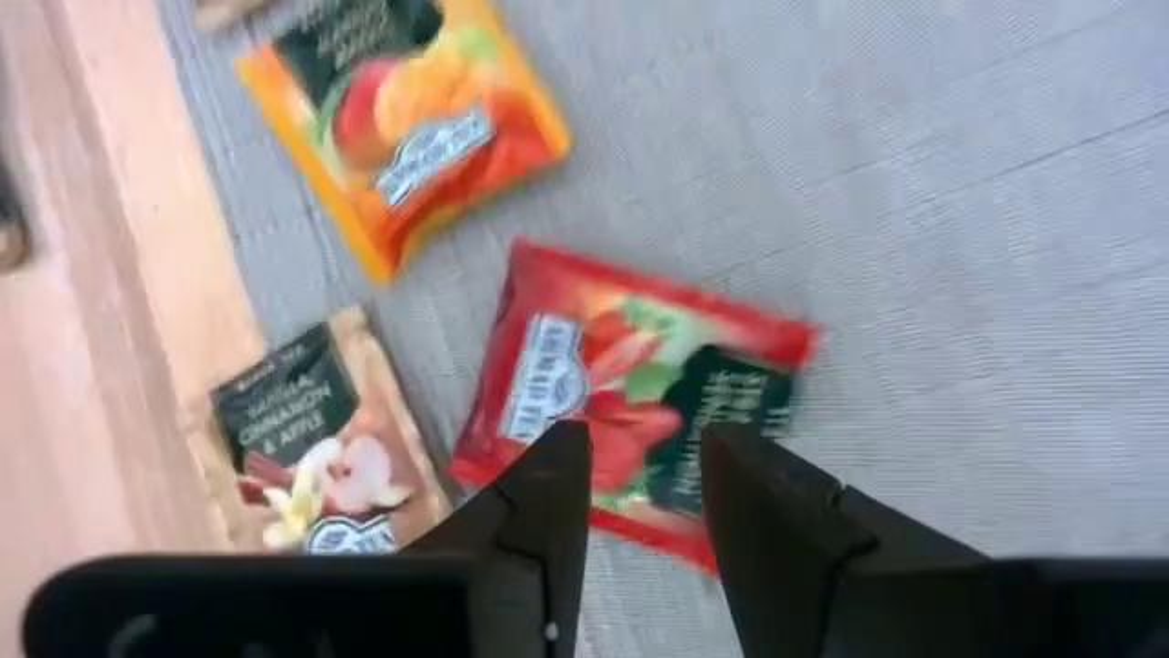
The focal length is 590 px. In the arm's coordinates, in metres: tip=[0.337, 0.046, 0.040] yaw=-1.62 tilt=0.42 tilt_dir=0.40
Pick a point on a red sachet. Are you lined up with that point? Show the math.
Red sachet: at (631, 392)
Where the gripper would land: (660, 411)
Offset right in the image ≈ -0.007 m
Offset up in the image ≈ 0.005 m
Image right, in the arm's axes = (cos(yaw), sin(yaw)) = (cos(-1.62), sin(-1.62)) = (-0.049, -0.999)
Image up, in the arm's axes = (-sin(yaw), cos(yaw)) = (0.999, -0.049)
Move = offset right × image right + offset up × image up = -0.007 × (-0.049, -0.999) + 0.005 × (0.999, -0.049) = (0.005, 0.007) m
Target = tip + move = (0.337, 0.046) + (0.005, 0.007) = (0.342, 0.053) m
Length of the move = √(0.005² + 0.007²) = 0.009 m
Lined up (within 0.02 m)? 0.009 < 0.02, so yes
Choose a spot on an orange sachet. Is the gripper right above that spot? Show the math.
Orange sachet: at (406, 128)
Where the gripper would land: (660, 411)
Offset right in the image ≈ -0.066 m
Offset up in the image ≈ 0.073 m
Image right, in the arm's axes = (cos(yaw), sin(yaw)) = (cos(-1.62), sin(-1.62)) = (-0.049, -0.999)
Image up, in the arm's axes = (-sin(yaw), cos(yaw)) = (0.999, -0.049)
Move = offset right × image right + offset up × image up = -0.066 × (-0.049, -0.999) + 0.073 × (0.999, -0.049) = (0.076, 0.062) m
Target = tip + move = (0.337, 0.046) + (0.076, 0.062) = (0.413, 0.108) m
Length of the move = √(0.076² + 0.062²) = 0.098 m
Lined up (within 0.02 m)? 0.098 ≥ 0.02, so no
